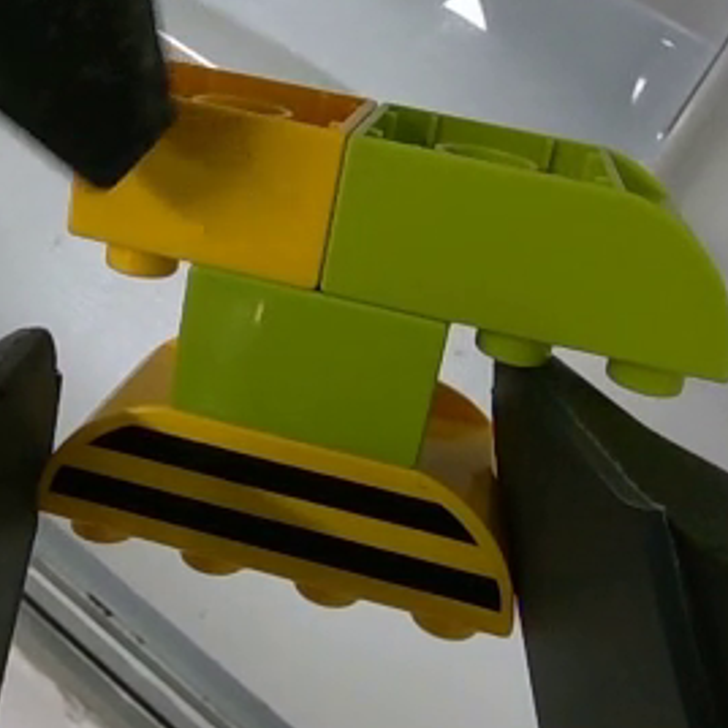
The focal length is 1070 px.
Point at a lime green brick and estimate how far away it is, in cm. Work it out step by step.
Position in the image: (294, 362)
Edge pixels: (181, 336), (429, 395)
Size in the image = √((429 - 181)² + (395 - 336)²) = 255 px
Real size ≈ 3.0 cm
Distance from the camera = focal length × real size / size in the image = 1070 × 3.0 / 255 = 12.6 cm
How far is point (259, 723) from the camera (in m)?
0.350
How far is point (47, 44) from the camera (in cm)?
10.3
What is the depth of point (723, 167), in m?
0.290
